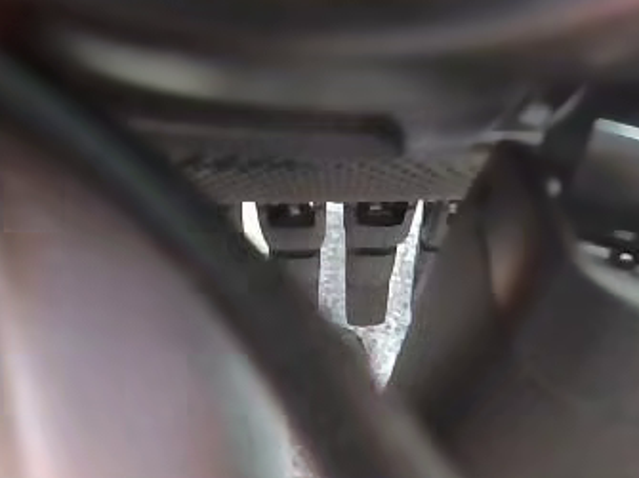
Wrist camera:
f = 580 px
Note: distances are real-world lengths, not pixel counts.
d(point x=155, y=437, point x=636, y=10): 6.1 cm
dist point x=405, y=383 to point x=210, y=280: 2.7 cm
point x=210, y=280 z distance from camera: 6.8 cm
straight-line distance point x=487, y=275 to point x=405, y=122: 1.9 cm
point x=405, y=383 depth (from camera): 6.9 cm
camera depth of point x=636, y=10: 5.0 cm
